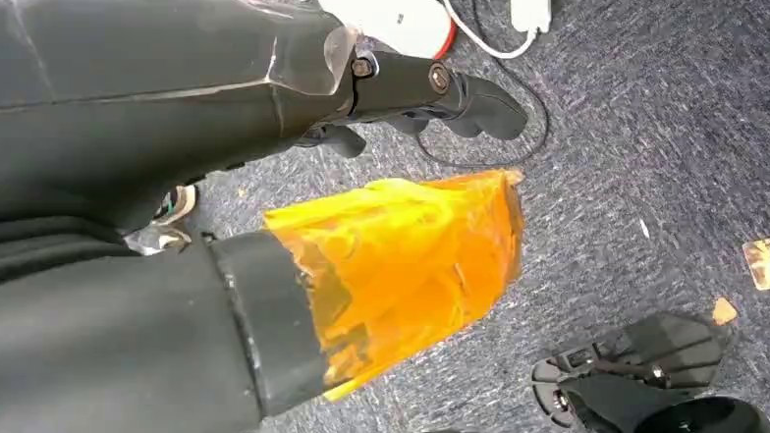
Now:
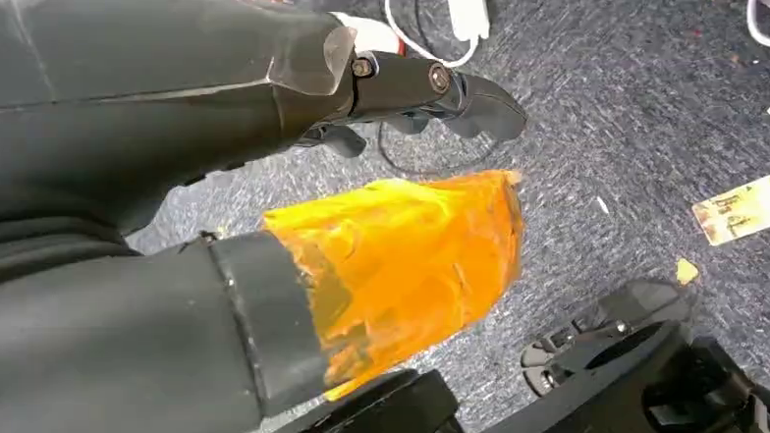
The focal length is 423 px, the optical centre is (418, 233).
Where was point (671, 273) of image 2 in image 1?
[706, 311]
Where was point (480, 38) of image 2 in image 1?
[539, 32]
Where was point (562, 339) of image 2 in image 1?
[578, 359]
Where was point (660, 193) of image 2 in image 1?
[710, 226]
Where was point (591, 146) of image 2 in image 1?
[642, 165]
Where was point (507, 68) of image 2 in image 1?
[563, 67]
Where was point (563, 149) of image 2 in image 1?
[610, 163]
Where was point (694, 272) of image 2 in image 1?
[733, 314]
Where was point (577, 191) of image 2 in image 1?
[619, 210]
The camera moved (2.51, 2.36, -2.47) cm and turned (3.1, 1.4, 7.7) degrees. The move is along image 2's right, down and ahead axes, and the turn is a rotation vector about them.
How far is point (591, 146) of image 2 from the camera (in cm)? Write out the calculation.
Match in image 1: (642, 165)
Lens distortion: small
Corrected for the turn = (642, 165) rotated by (-3.1, -1.4, -7.7) degrees = (618, 161)
Disparity in x = 618 − 591 = 27 px
Pixels from centre = 618 − 418 = 200 px
Depth = (focal length × move right − pixels from centre × move ahead) / disparity = (423 × 2.51 − 200 × (-2.47)) / 27 = (1061.73 − (-494)) / 27 = 1555.73 / 27 = 57.6 cm
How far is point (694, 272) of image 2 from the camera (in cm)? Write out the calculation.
Match in image 1: (733, 314)
Lens distortion: small
Corrected for the turn = (733, 314) rotated by (-3.1, -1.4, -7.7) degrees = (729, 294)
Disparity in x = 729 − 694 = 35 px
Pixels from centre = 729 − 418 = 311 px
Depth = (focal length × move right − pixels from centre × move ahead) / disparity = (423 × 2.51 − 311 × (-2.47)) / 35 = (1061.73 − (-768.17)) / 35 = 1829.9 / 35 = 52.3 cm
